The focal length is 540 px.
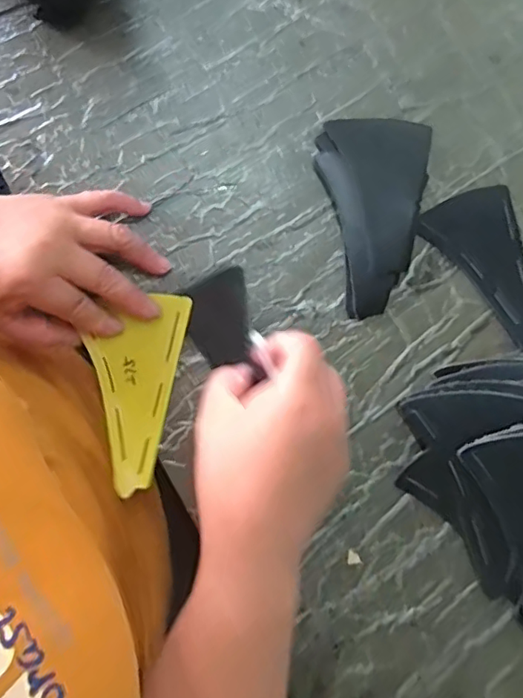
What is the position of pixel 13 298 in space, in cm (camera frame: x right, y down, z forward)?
(-15.1, -3.6, 33.2)

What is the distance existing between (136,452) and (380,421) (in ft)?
0.549

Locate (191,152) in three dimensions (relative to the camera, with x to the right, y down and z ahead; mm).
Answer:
(-55, -155, 393)

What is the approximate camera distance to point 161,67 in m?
0.387

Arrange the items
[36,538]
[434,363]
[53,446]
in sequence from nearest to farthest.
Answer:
1. [36,538]
2. [53,446]
3. [434,363]

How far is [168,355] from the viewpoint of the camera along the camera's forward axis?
1.303 feet

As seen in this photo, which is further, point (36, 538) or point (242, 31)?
point (242, 31)

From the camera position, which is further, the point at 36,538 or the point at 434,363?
the point at 434,363

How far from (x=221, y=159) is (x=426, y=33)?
21.4cm

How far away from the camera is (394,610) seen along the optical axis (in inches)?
16.61

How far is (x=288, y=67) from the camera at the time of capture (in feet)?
1.302

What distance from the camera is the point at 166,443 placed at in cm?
40.2

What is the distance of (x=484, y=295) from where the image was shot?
42.1 centimetres

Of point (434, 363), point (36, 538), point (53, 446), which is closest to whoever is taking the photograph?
point (36, 538)

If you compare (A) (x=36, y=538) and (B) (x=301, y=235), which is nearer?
(A) (x=36, y=538)

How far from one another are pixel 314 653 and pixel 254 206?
0.283 metres

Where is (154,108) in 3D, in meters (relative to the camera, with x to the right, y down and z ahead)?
(-0.085, -0.192, 0.389)

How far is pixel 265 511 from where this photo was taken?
0.318 meters

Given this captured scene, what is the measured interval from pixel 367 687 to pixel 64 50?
481 millimetres

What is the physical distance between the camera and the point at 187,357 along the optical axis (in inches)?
15.78

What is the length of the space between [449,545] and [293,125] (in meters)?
0.309

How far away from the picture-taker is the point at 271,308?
40.5 centimetres

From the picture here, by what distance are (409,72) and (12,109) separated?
1.072 feet
